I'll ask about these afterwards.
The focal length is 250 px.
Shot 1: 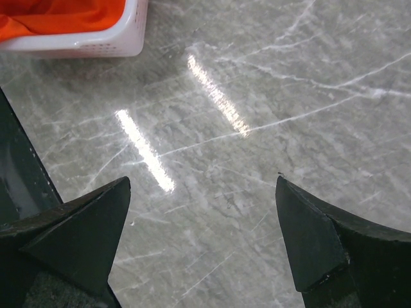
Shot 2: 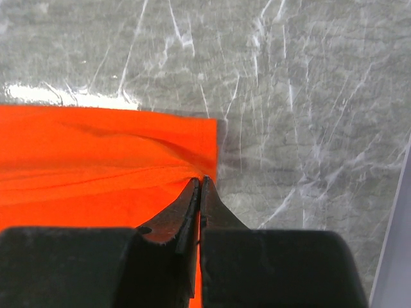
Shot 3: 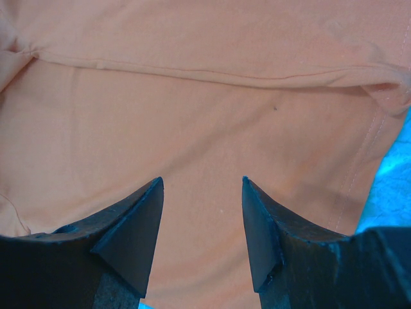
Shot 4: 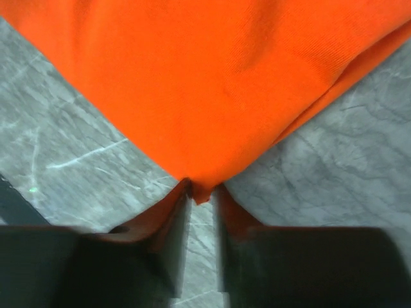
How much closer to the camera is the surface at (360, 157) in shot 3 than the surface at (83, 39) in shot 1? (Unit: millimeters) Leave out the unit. 91
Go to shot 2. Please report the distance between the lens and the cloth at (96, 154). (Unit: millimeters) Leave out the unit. 231
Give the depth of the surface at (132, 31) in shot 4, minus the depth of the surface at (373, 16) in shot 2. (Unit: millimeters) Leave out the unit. -94
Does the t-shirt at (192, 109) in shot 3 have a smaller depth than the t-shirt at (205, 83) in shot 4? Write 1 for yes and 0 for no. 0
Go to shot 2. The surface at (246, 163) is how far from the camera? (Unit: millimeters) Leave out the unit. 222
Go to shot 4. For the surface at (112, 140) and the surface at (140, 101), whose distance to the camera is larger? surface at (112, 140)
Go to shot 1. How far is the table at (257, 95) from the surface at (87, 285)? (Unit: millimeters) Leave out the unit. 296
